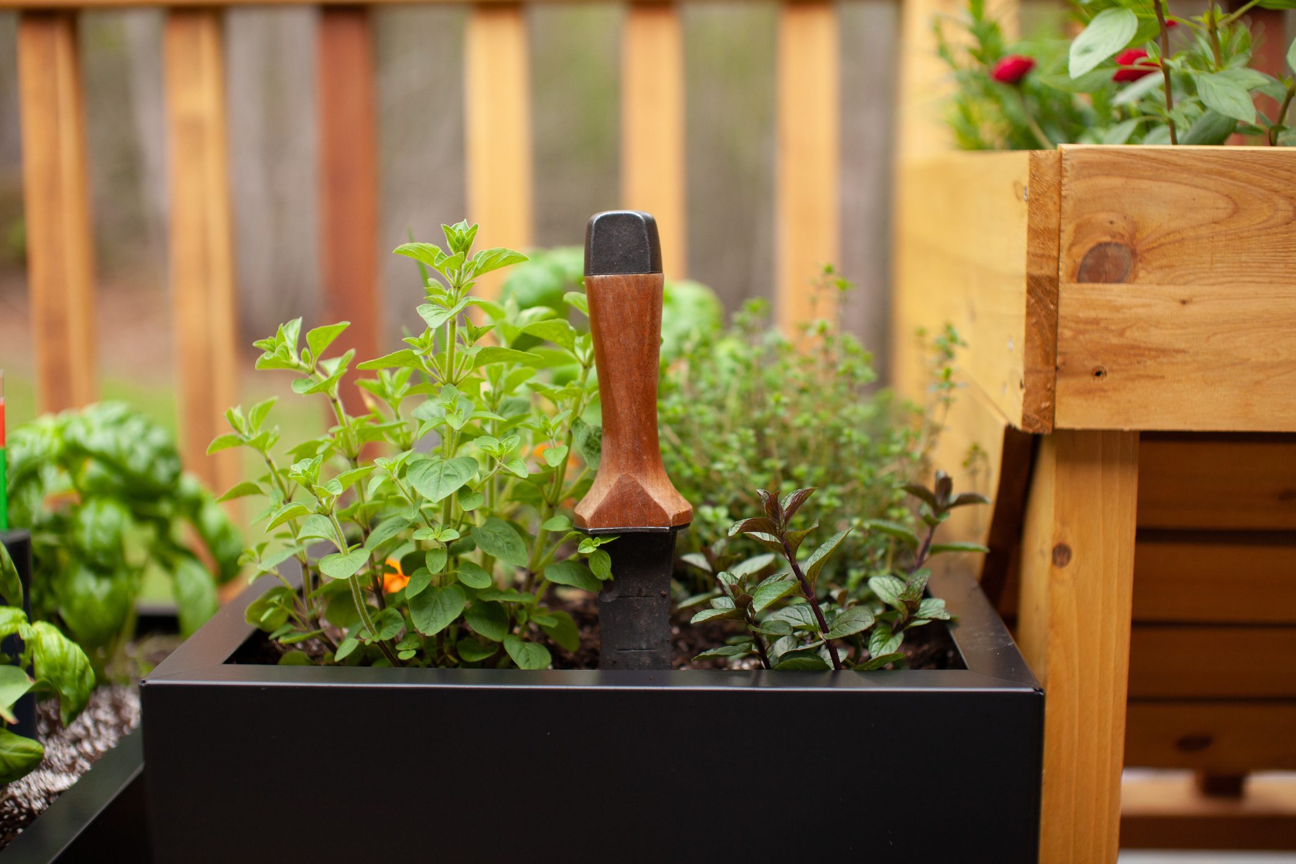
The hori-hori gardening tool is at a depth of 66.3 cm.
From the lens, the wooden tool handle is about 66.0 cm away.
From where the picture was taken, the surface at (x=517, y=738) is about 63.1 cm away.
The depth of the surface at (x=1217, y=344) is 67.0 cm.
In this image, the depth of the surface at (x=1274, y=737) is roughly 92.7 cm.
